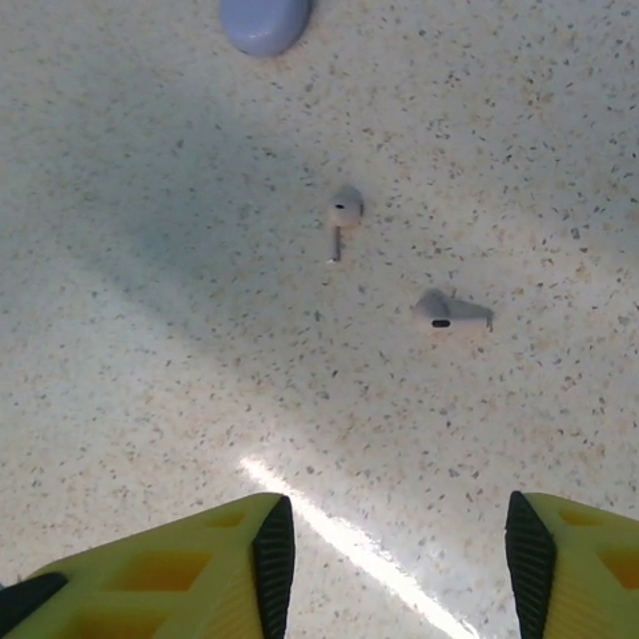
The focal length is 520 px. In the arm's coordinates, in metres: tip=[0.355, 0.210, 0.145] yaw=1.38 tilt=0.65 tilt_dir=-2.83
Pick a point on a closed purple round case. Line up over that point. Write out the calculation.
Closed purple round case: pixel (266, 20)
Spot straight below the gripper: (509, 437)
Gap right in the image ≈ -0.108 m
Gap up in the image ≈ 0.203 m
Image right, in the arm's axes = (cos(yaw), sin(yaw)) = (cos(1.38), sin(1.38)) = (0.190, 0.982)
Image up, in the arm's axes = (-sin(yaw), cos(yaw)) = (-0.982, 0.190)
Move = gap right × image right + gap up × image up = -0.108 × (0.190, 0.982) + 0.203 × (-0.982, 0.190) = (-0.220, -0.067) m
Goal = tip + move = (0.355, 0.210) + (-0.220, -0.067) = (0.135, 0.143) m
Length of the move = √((-0.220)² + (-0.067)²) = 0.230 m
Lined up before the move (within 0.02 m)? 0.230 ≥ 0.02, so no
